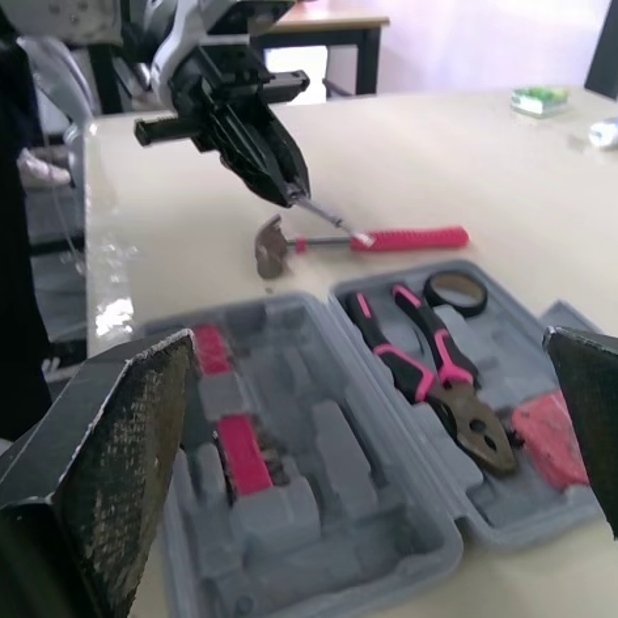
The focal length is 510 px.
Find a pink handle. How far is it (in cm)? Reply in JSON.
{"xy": [449, 236], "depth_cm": 42.4}
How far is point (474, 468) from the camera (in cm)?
24.6
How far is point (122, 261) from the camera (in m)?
0.413
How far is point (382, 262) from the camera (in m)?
0.414
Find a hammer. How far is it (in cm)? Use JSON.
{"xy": [272, 248], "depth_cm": 41.3}
